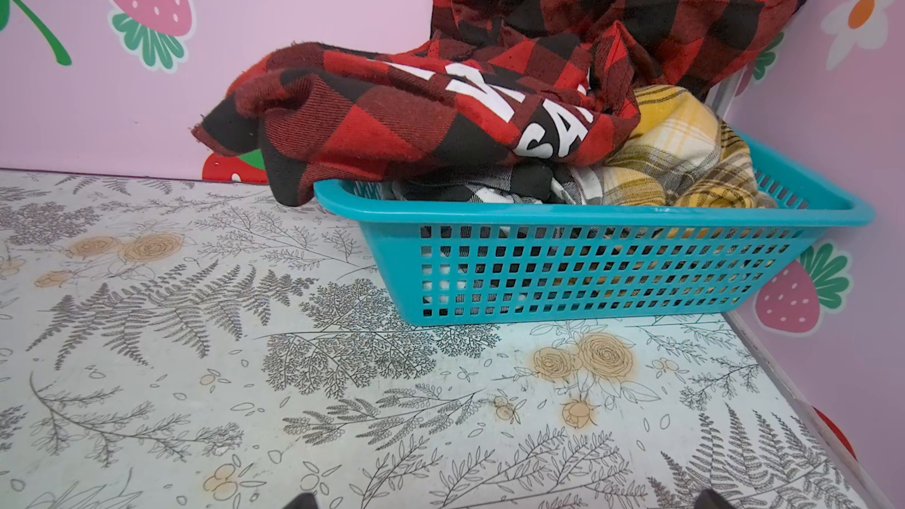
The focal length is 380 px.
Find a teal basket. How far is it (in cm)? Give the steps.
Position in the image: (586, 263)
Endpoints: (377, 264), (868, 205)
Apparent size = √((868 − 377)² + (264 − 205)²) = 495 px
True size ≈ 32.7 cm
Depth = focal length × true size ÷ apparent size = 380 × 32.7 ÷ 495 = 25.1 cm
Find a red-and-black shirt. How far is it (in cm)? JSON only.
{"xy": [417, 123], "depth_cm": 18.6}
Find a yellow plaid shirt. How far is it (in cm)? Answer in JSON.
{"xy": [673, 157], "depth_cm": 31.2}
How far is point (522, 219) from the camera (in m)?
0.194
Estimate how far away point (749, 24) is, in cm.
31.3
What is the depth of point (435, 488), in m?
0.193
